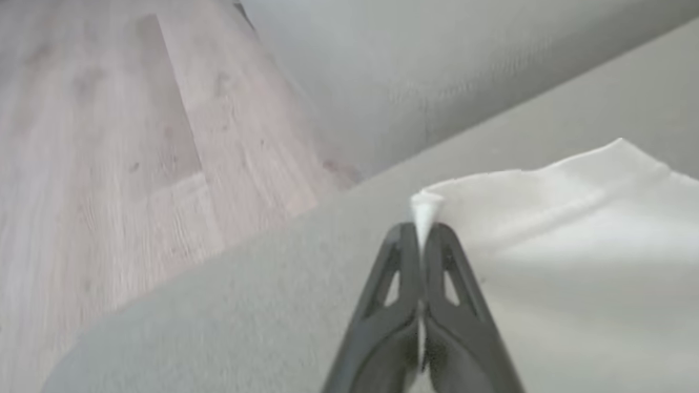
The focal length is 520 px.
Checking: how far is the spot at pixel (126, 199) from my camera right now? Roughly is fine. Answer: 47 in.
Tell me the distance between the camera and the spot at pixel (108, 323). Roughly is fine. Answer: 16 in.
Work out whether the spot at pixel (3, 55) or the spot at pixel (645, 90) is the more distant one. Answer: The spot at pixel (3, 55).
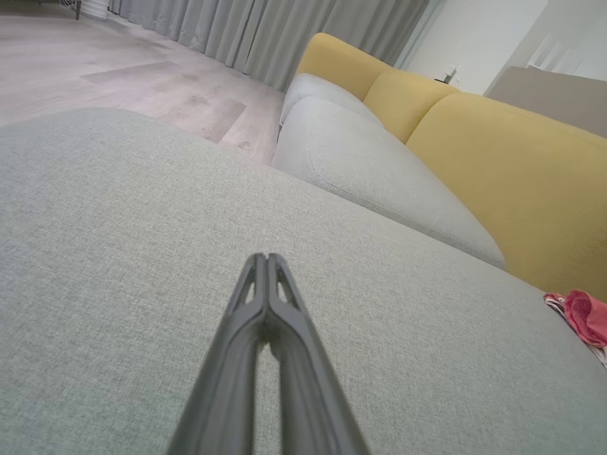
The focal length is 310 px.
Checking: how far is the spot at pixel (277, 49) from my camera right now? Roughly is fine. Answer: 130 in.
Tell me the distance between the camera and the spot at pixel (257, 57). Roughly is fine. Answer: 130 in.
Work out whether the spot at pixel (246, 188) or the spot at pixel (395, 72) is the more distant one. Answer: The spot at pixel (395, 72).
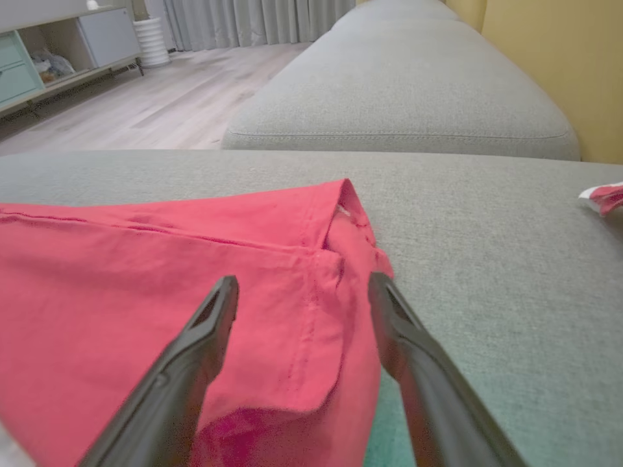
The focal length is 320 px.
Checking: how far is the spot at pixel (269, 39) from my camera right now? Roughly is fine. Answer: 131 in.
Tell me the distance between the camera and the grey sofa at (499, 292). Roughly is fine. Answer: 6 in.
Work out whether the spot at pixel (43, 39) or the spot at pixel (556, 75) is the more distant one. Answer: The spot at pixel (43, 39).
